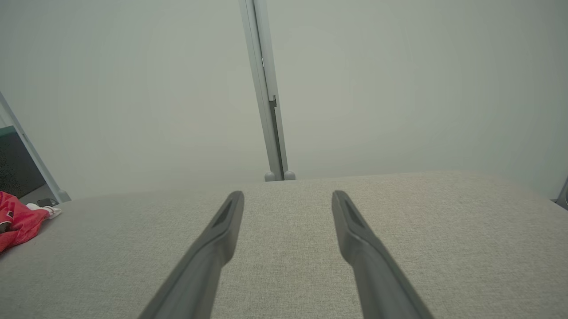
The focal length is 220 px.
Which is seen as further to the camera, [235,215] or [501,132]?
[501,132]

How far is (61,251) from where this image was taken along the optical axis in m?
0.333

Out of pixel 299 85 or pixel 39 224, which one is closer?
pixel 39 224

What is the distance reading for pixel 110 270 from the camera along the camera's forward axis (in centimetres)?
28.1

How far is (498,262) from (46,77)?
4.114 ft

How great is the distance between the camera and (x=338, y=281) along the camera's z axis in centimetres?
22.5

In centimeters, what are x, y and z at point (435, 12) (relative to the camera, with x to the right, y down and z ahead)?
(39.0, -42.4, 53.8)

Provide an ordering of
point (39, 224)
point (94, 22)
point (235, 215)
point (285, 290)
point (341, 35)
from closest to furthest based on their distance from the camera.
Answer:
point (235, 215)
point (285, 290)
point (39, 224)
point (341, 35)
point (94, 22)

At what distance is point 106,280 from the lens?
0.265 metres

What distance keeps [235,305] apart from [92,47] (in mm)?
906

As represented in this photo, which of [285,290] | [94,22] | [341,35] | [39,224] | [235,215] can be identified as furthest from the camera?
[94,22]

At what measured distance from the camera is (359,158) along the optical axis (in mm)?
745

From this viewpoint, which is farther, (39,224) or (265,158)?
(265,158)

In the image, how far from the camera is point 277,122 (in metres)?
0.727

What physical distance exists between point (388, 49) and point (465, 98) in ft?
0.890

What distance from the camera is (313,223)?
0.312 meters

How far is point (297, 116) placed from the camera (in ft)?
2.318

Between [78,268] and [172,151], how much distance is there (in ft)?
1.915

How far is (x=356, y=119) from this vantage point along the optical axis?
2.253 feet

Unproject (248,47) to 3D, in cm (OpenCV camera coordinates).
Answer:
(-10.2, -37.9, 63.3)

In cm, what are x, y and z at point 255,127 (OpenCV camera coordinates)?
(-9.5, -17.0, 74.1)

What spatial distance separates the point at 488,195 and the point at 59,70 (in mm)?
1216

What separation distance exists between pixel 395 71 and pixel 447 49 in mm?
140
